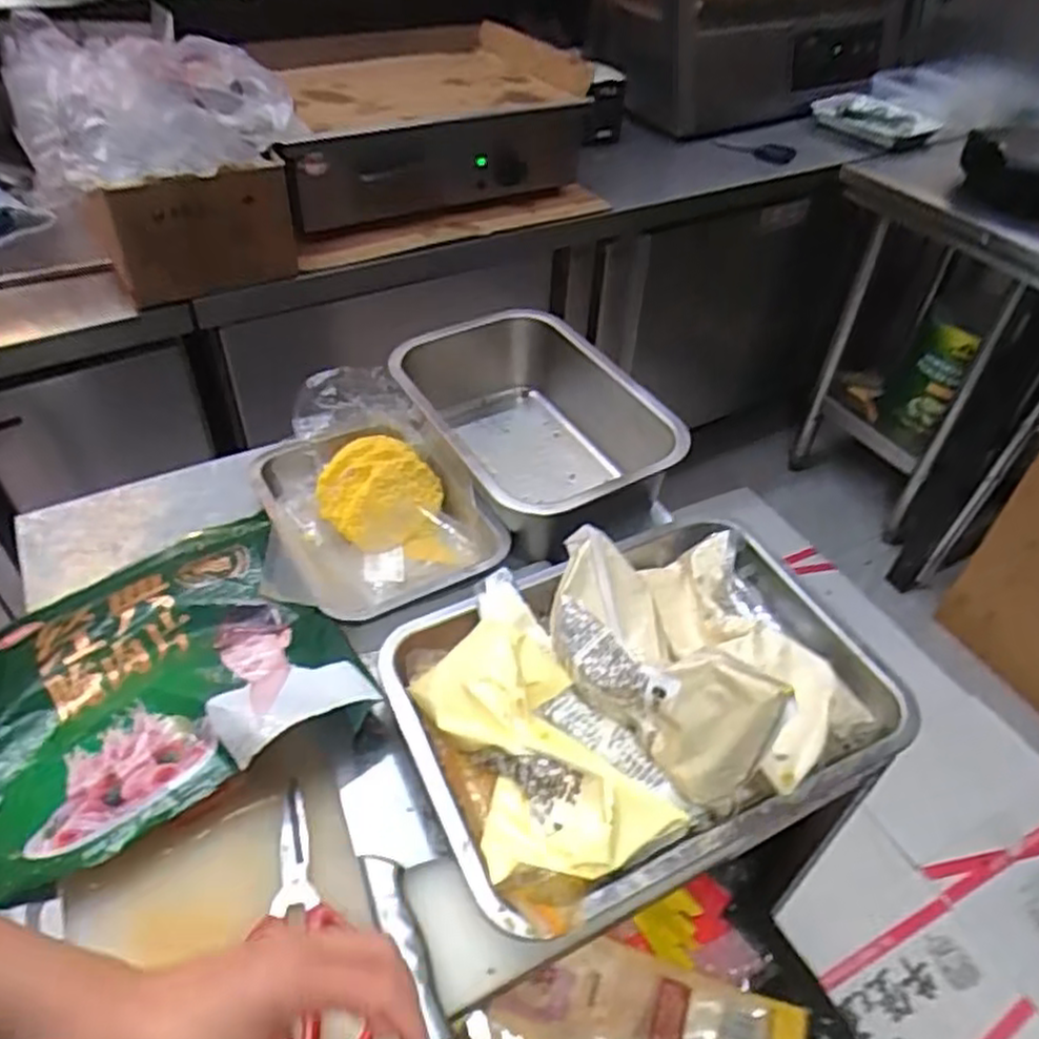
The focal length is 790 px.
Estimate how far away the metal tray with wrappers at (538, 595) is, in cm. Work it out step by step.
Edge pixels: (462, 879), (887, 668)
Physical size ≈ 36.0 cm
Apparent size = sqrt((887 - 462)^2 + (879 - 668)^2) = 474 px
Distance from the camera = focal length * physical size / apparent size = 790 * 36.0 / 474 = 60.0 cm
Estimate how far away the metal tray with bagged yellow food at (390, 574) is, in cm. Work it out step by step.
Edge pixels: (268, 543), (511, 543)
Physical size ≈ 24.1 cm
Apparent size = 511 - 268 = 243 px
Distance from the camera = focal length * physical size / apparent size = 790 * 24.1 / 243 = 78.3 cm
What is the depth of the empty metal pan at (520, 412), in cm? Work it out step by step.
Edge pixels: (389, 359), (688, 449)
Physical size ≈ 34.5 cm
Apparent size = sqrt((688 - 389)^2 + (449 - 359)^2) = 312 px
Distance from the camera = focal length * physical size / apparent size = 790 * 34.5 / 312 = 87.4 cm
